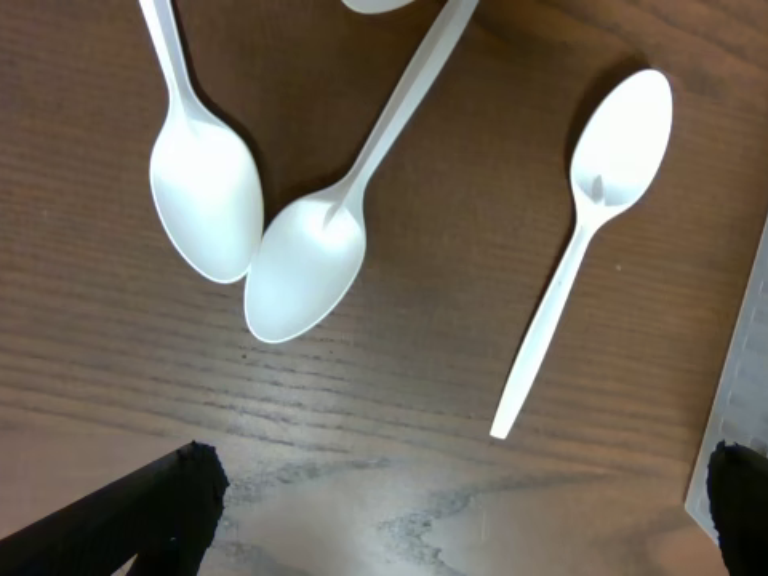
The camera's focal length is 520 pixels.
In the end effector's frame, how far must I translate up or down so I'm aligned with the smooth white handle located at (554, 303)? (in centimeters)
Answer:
down 3.6 centimeters
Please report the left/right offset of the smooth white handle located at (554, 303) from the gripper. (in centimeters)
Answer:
right 4.2 centimeters
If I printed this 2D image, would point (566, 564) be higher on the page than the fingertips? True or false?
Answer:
false
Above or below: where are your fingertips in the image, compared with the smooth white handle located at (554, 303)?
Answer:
below
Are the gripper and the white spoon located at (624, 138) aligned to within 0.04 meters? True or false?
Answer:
false
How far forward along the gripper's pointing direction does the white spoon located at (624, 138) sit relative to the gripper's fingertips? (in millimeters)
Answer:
153 millimeters
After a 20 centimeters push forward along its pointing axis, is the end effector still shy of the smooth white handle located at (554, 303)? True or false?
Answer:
false
